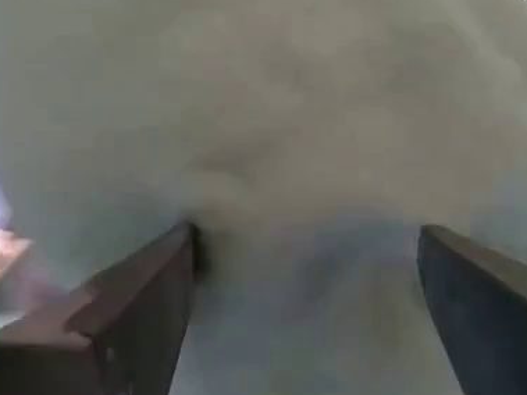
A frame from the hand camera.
### In the tool frame, what is the left/right and up/down move toward the cloth at [289, 84]? Round it.
0.00 meters to the left, 0.04 meters up.

### Give the along-axis distance from the fingertip plane to the cloth at [289, 84]. Round it.
0.02 meters.

